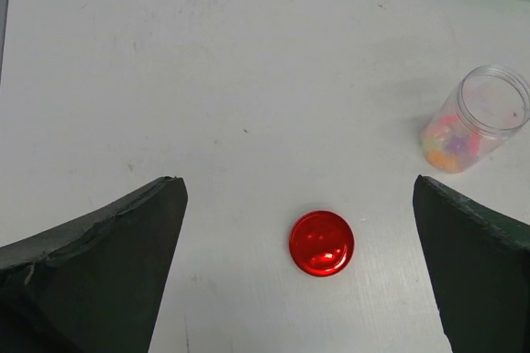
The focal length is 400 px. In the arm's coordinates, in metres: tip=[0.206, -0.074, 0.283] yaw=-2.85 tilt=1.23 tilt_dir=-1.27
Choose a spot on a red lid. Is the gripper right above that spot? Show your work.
Red lid: at (320, 236)
Where the gripper would land: (306, 247)
Gap right in the image ≈ 0.014 m
Gap up in the image ≈ 0.011 m
Image right, in the arm's axes = (cos(yaw), sin(yaw)) = (cos(-2.85), sin(-2.85)) = (-0.958, -0.287)
Image up, in the arm's axes = (-sin(yaw), cos(yaw)) = (0.287, -0.958)
Move = gap right × image right + gap up × image up = 0.014 × (-0.958, -0.287) + 0.011 × (0.287, -0.958) = (-0.010, -0.015) m
Goal = tip + move = (0.206, -0.074) + (-0.010, -0.015) = (0.196, -0.089) m
Distance to move = √((-0.010)² + (-0.015)²) = 0.018 m
Lined up (within 0.02 m)? 0.018 < 0.02, so yes
